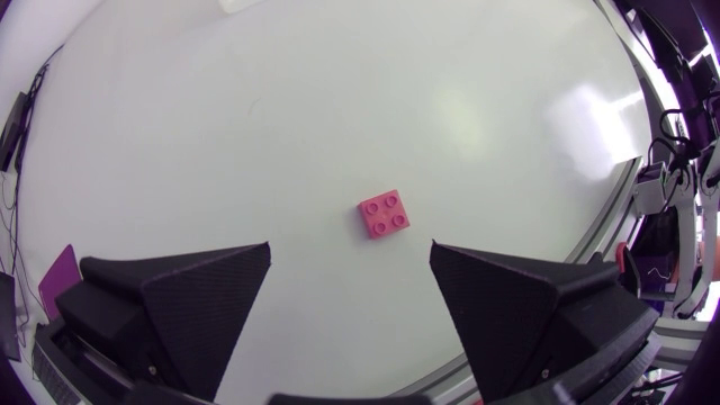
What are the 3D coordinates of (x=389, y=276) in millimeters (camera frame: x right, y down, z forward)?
(34, 79, 206)

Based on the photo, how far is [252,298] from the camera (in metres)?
0.088

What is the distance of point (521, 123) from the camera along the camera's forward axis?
23.9 cm

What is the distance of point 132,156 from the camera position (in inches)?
8.30

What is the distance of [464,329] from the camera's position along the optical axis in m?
0.074

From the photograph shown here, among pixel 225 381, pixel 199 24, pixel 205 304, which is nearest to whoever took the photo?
pixel 205 304

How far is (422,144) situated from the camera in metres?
0.227

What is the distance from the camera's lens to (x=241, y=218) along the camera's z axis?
0.208 meters

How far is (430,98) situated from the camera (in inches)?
9.26

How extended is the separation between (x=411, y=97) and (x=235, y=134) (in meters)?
0.172

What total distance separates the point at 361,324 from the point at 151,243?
0.222m

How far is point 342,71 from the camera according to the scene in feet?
0.772

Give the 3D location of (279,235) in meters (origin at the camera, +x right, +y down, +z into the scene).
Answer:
(-0.059, 0.044, 0.207)

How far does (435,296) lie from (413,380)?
0.094 meters

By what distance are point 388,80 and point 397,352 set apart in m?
0.261

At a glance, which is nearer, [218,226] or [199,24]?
[218,226]

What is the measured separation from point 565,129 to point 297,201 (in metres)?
0.345

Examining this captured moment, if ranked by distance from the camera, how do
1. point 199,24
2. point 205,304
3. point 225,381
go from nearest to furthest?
point 205,304, point 225,381, point 199,24

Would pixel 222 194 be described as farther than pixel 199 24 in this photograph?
No

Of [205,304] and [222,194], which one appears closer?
[205,304]

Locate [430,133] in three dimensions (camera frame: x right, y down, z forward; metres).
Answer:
(0.076, -0.047, 0.229)

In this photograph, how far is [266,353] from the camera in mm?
188

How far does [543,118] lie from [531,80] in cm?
5.5
